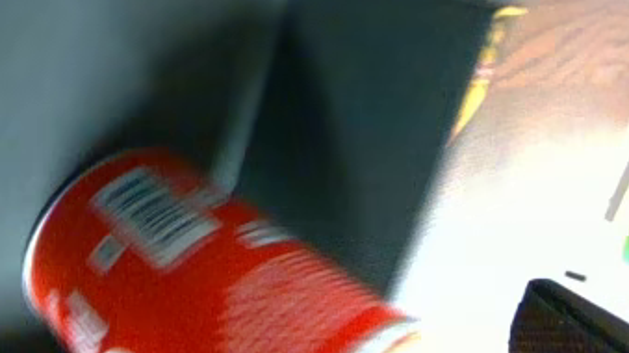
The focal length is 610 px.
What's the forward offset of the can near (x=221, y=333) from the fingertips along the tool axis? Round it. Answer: about 3 cm
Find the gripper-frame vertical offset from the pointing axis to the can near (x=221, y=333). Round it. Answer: 4 cm down
